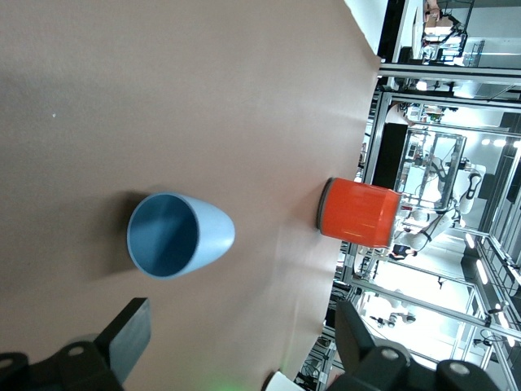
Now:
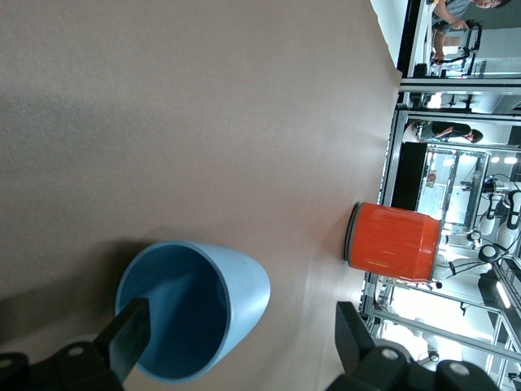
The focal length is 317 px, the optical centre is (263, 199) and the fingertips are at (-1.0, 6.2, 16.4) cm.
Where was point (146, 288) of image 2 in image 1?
[146, 226]
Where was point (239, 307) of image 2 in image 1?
[206, 238]
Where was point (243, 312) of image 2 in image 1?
[208, 242]
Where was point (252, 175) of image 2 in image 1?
[227, 150]
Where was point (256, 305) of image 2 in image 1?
[219, 240]
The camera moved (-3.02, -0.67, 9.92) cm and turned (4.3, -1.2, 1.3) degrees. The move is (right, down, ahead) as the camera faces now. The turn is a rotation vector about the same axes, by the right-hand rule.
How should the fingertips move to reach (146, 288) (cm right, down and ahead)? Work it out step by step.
Same point in image 1: (146, 226)
Lens distortion: small
Without the rotation = (146, 226) rotated by (-4.3, 1.2, -1.3) degrees = (153, 252)
Disparity in y = 252 − 288 = -36 px
Pixels from centre = 252 − 199 = 53 px
Depth = (focal length × move down − pixels from centre × move ahead) / disparity = (317 × (-0.67) − 53 × 9.92) / (-36) = (-212.39 − 525.76) / (-36) = -738.15 / (-36) = 20.5 cm
Right of the camera = (x − centre x) × depth / focal length = (146 − 263) × 20.5 / 317 = -7.6 cm
Down from the camera = (y − centre y) × depth / focal length = (288 − 199) × 20.5 / 317 = 5.8 cm
Offset = (right, down, depth) − fingertips = (-7.6, 5.8, 20.5) − (-1.0, 6.2, 16.4) = (-6.6, -0.4, 4.1) cm
Between the fingers? no
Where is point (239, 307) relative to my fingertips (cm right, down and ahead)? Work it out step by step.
Same point in image 1: (206, 238)
Lens distortion: small
Without the rotation = (206, 238) rotated by (-4.3, 1.2, -1.3) degrees = (213, 263)
Disparity in y = 263 − 307 = -44 px
Pixels from centre = 263 − 199 = 64 px
Depth = (focal length × move down − pixels from centre × move ahead) / disparity = (317 × (-0.67) − 64 × 9.92) / (-44) = (-212.39 − 634.88) / (-44) = -847.27 / (-44) = 19.3 cm
Right of the camera = (x − centre x) × depth / focal length = (239 − 263) × 19.3 / 317 = -1.5 cm
Down from the camera = (y − centre y) × depth / focal length = (307 − 199) × 19.3 / 317 = 6.6 cm
Offset = (right, down, depth) − fingertips = (-1.5, 6.6, 19.3) − (-1.0, 6.2, 16.4) = (-0.5, 0.4, 2.9) cm
Between the fingers? no
